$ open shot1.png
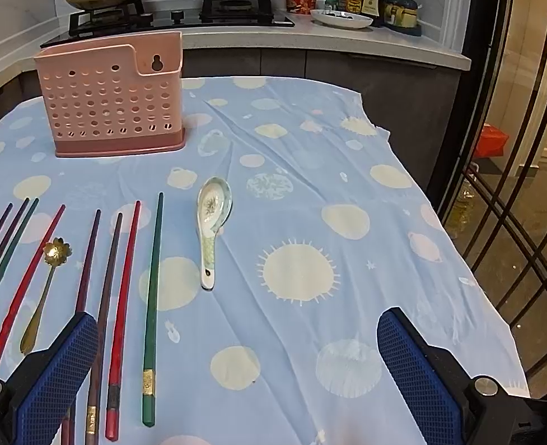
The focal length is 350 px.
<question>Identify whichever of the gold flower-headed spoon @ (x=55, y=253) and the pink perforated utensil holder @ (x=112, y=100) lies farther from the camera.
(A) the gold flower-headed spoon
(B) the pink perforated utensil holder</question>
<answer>B</answer>
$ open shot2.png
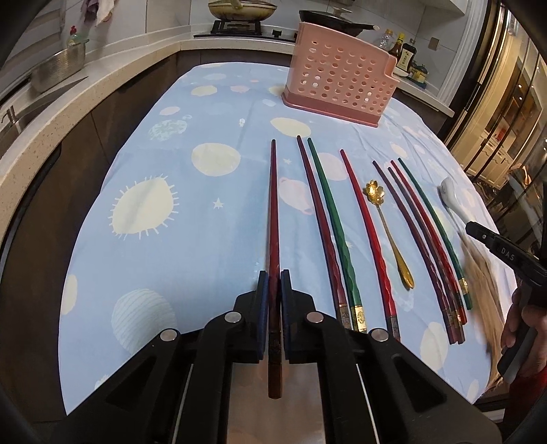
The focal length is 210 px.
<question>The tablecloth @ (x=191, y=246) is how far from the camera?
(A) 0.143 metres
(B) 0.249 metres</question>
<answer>A</answer>
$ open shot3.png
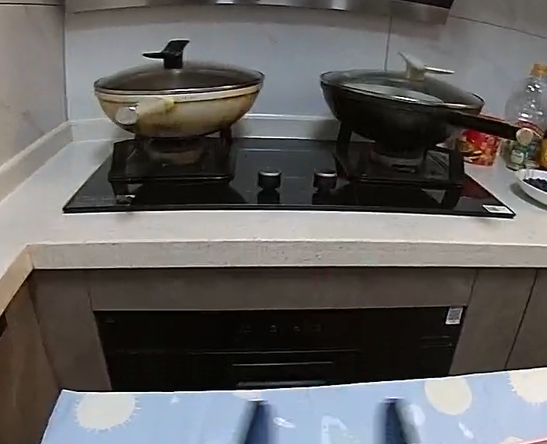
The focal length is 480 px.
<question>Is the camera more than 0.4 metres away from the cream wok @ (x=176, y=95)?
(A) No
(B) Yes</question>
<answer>B</answer>
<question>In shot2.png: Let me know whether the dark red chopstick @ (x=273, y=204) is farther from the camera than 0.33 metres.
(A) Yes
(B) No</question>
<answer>B</answer>
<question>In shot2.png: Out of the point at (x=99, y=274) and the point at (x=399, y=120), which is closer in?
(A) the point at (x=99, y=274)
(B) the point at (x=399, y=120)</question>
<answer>A</answer>
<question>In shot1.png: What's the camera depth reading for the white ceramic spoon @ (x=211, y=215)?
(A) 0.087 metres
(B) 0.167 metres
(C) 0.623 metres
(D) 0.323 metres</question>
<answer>D</answer>
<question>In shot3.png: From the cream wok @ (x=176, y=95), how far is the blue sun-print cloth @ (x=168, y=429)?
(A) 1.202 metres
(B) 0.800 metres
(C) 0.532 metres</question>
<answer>C</answer>
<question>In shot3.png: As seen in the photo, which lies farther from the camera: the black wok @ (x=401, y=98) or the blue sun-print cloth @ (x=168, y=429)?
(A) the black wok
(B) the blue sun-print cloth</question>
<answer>A</answer>
